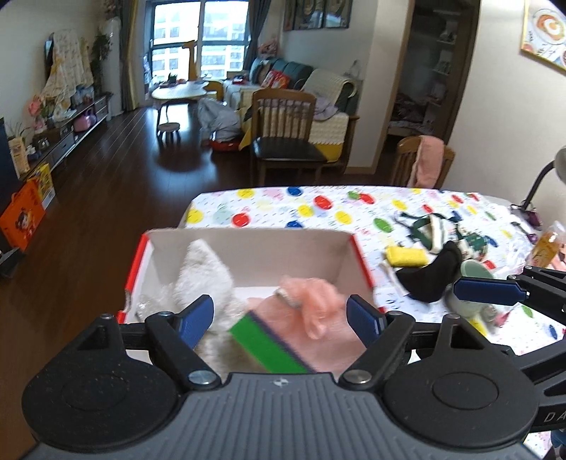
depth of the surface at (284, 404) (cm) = 5
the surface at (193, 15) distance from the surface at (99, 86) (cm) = 197
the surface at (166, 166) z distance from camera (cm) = 214
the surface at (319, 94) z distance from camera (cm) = 203
